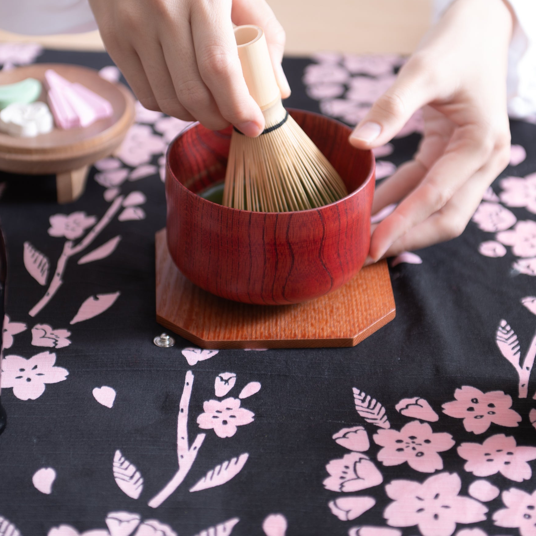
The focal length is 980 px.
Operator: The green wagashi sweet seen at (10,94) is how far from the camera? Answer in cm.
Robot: About 66.9 cm from the camera.
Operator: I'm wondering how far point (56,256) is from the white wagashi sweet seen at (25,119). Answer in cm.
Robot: Around 9.7 cm.
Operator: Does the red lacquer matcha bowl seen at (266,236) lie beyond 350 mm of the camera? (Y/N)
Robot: Y
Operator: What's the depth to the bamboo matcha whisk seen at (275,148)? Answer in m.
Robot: 0.555 m.
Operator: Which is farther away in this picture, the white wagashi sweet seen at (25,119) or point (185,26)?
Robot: The white wagashi sweet seen at (25,119) is deeper.
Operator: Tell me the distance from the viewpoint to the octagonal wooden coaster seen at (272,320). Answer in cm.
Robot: Close to 56.3 cm.
